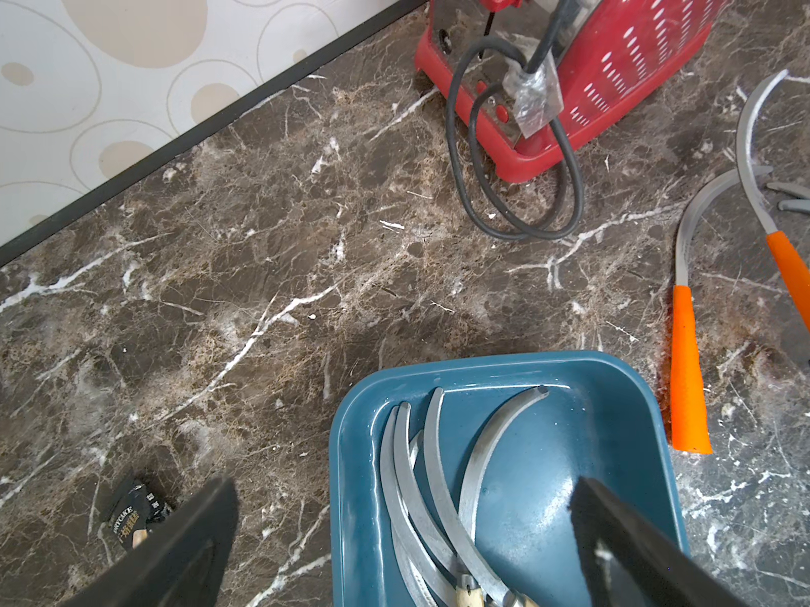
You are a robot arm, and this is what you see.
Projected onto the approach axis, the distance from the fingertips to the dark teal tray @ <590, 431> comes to 16.6 centimetres.
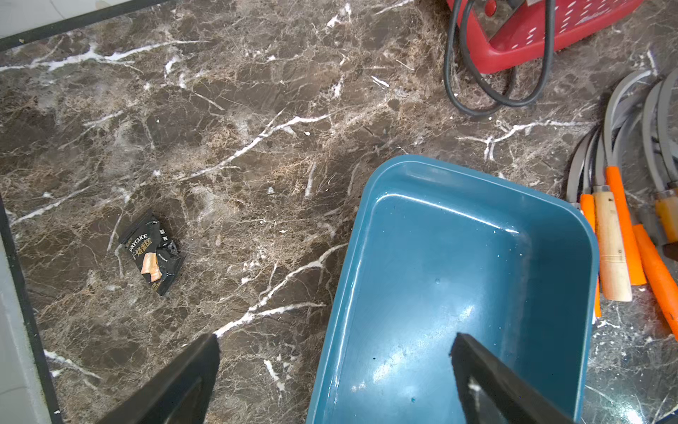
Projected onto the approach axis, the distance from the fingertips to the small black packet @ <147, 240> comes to 15.4 centimetres.
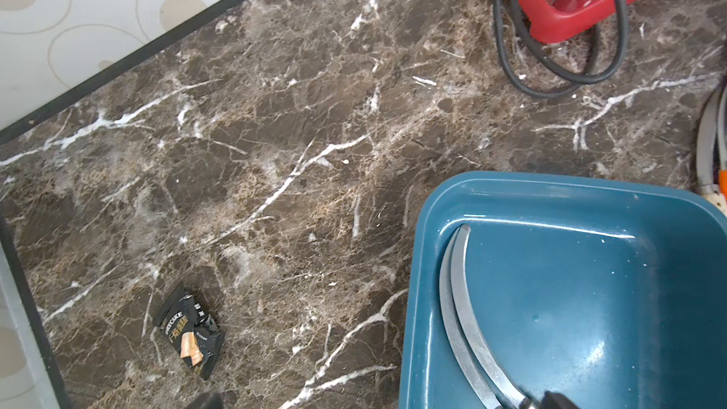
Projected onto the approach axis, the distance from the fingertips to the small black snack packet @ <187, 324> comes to 17.1 centimetres.
